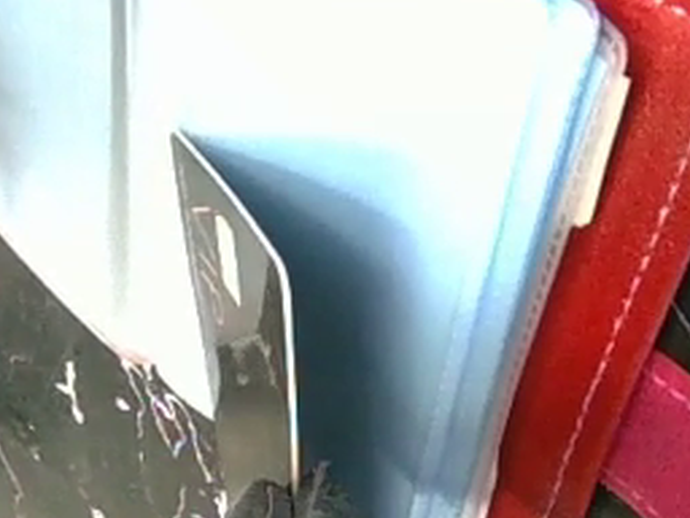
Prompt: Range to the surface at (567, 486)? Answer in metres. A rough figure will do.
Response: ~0.15 metres.

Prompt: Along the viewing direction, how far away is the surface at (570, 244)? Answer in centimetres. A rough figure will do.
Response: ~13 centimetres.

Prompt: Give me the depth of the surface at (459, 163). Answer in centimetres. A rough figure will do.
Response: ~13 centimetres.

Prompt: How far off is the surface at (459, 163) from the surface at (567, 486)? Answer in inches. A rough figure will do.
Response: ~2 inches.

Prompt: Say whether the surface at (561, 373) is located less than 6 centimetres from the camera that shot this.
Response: No.

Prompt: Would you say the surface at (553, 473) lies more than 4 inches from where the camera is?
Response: Yes.

